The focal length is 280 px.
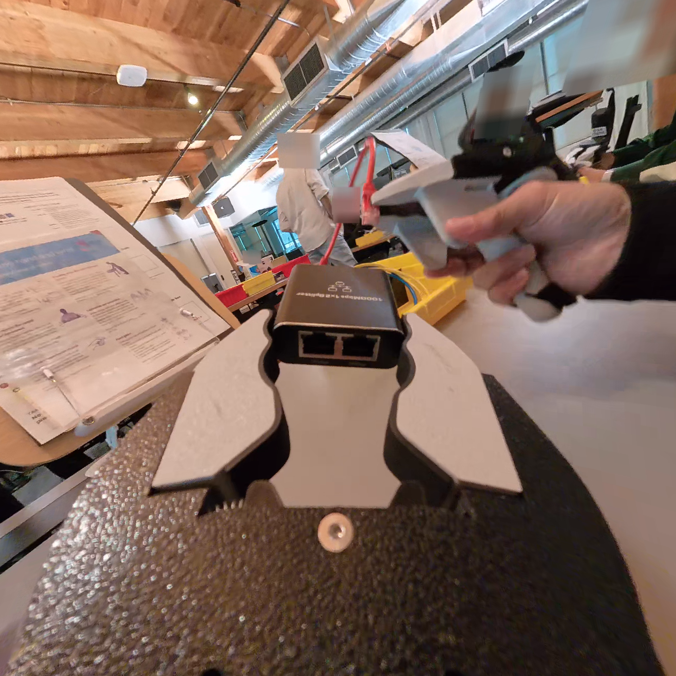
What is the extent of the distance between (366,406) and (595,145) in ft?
4.566

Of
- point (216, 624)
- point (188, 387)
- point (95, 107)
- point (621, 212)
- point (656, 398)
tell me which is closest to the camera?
point (216, 624)

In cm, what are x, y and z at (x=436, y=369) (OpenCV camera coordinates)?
(3.1, 1.0, 9.0)

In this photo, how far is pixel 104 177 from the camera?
4497 mm

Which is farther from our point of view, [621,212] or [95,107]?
[95,107]

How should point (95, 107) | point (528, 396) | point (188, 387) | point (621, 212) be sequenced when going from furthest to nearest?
point (95, 107) → point (528, 396) → point (621, 212) → point (188, 387)

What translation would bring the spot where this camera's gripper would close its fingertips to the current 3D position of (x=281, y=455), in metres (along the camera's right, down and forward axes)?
(-0.015, 0.043, -0.067)

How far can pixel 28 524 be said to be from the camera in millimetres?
391

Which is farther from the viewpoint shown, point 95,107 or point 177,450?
point 95,107

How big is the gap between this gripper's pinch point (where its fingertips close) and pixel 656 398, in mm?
239

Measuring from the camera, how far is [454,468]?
0.207 ft

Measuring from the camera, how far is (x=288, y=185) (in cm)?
203.1

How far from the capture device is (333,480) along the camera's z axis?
0.249m

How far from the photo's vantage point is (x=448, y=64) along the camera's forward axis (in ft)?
15.439

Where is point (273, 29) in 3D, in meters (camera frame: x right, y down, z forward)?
(-0.795, -3.796, 3.489)

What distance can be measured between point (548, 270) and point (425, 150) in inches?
51.20

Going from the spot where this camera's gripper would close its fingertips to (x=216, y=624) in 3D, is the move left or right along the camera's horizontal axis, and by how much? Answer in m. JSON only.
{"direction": "left", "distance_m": 0.017}

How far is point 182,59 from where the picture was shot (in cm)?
307.2

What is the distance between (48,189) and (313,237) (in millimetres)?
1662

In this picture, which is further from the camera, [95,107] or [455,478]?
[95,107]

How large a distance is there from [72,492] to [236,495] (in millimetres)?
562

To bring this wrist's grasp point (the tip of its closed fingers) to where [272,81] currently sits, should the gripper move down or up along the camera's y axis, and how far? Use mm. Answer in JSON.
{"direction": "up", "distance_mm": 3538}

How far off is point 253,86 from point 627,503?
16.903ft

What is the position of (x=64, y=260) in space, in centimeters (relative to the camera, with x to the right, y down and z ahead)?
(-41.9, -12.0, 43.5)

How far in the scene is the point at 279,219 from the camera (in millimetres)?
2231

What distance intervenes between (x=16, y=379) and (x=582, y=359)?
615mm

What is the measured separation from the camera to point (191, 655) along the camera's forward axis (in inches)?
1.46
